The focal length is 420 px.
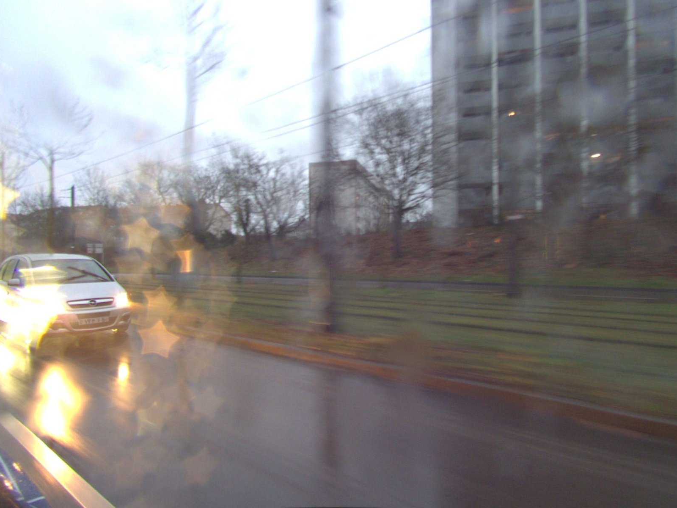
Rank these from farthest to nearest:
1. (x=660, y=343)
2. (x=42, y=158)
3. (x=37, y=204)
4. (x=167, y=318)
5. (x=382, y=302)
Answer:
1. (x=37, y=204)
2. (x=42, y=158)
3. (x=382, y=302)
4. (x=167, y=318)
5. (x=660, y=343)

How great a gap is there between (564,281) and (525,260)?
11.4 ft

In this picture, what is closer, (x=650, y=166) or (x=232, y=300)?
(x=232, y=300)

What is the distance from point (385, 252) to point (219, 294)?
59.1 feet

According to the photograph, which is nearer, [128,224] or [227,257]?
[227,257]

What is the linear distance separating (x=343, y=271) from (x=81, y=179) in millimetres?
24396

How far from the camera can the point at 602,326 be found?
320 inches

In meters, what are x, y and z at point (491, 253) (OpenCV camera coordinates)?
(9.55, -0.01, 26.47)

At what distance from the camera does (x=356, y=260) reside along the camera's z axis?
107 ft

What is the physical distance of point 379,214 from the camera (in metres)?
37.3

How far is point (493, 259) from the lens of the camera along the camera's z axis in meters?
26.1

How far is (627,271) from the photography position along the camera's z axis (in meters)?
20.8

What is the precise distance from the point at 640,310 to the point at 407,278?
16425mm

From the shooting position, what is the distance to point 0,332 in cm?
881

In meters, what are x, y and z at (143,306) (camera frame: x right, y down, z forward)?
(-5.53, 1.44, 11.94)

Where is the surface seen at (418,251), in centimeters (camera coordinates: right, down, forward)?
(575, -17, 3046)

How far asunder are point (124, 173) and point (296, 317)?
25.9 m

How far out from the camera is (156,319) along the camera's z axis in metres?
9.39

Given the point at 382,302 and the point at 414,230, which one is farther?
the point at 414,230

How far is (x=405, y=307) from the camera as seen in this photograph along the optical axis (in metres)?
11.8

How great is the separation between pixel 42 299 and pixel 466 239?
26012mm

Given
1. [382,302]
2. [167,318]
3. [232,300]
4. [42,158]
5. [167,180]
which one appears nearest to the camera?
[167,318]

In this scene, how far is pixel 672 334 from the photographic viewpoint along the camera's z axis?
7.01 m
